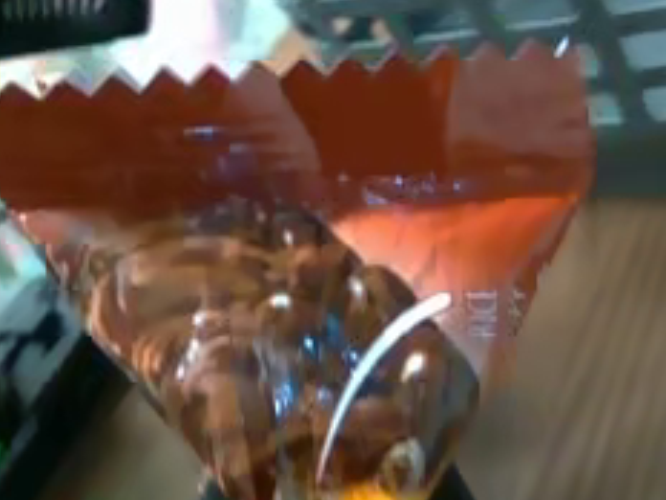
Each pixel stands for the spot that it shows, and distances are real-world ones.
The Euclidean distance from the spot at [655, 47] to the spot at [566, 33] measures 2.7 centimetres.
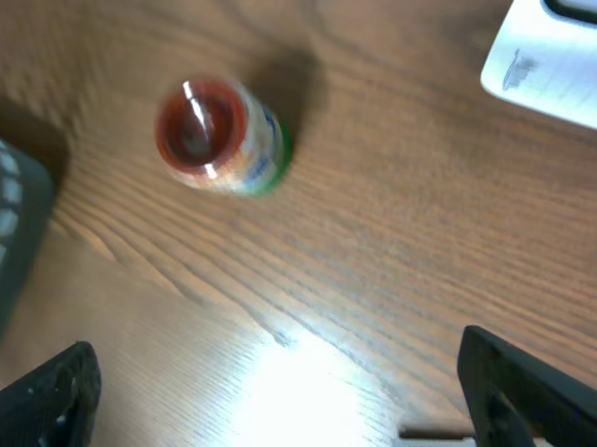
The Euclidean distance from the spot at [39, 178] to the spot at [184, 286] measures 16.6 centimetres.
